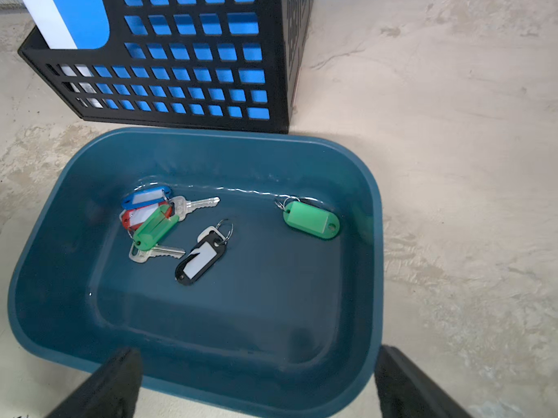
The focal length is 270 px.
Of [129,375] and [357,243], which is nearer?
[129,375]

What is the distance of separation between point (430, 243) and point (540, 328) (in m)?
0.08

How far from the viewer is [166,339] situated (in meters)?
0.22

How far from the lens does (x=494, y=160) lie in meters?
0.26

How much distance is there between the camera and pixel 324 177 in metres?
0.24

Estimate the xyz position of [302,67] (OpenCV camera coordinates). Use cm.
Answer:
(2.7, -15.6, 32.9)

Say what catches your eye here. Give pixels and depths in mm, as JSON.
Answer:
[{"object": "key", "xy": [200, 258], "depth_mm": 238}, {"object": "box", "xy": [39, 262], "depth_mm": 193}]

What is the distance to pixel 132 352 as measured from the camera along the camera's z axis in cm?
9.1

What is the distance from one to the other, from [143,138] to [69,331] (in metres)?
0.16

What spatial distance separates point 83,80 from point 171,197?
0.15 metres

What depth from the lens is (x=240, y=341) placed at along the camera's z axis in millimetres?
215

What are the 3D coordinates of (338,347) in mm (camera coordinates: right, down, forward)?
(43, 95, 208)

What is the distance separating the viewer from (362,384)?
0.15 meters

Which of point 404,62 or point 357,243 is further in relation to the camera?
point 404,62

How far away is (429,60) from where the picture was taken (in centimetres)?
31.8

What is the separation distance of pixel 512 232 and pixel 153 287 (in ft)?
0.99

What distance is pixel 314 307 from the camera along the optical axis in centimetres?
22.3

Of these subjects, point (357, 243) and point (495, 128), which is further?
point (495, 128)
